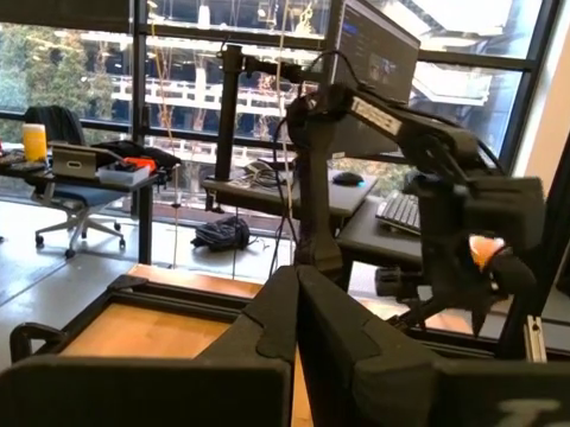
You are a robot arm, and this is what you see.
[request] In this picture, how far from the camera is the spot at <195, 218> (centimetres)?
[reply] 343.8 cm
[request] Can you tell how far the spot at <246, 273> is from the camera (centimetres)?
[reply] 267.7 cm
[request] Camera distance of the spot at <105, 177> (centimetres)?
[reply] 184.9 cm
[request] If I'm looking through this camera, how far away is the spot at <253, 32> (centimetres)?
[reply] 313.2 cm
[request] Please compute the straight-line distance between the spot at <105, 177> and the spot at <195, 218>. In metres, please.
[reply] 1.607 m
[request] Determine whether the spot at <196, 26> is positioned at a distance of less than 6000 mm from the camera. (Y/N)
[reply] Y
